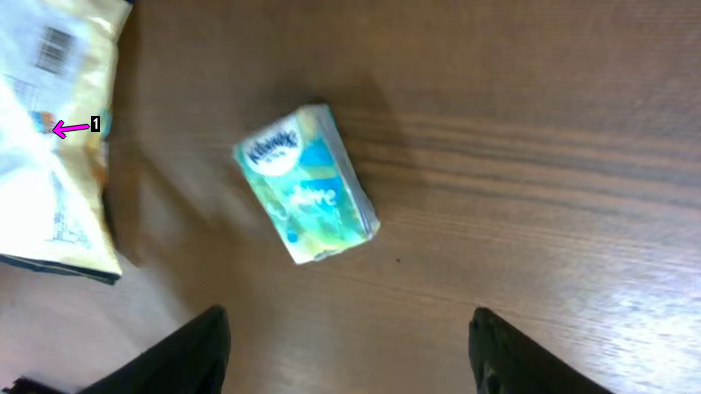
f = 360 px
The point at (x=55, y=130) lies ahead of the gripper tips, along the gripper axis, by 145 mm.
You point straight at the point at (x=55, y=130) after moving 185 mm left and 16 mm up.
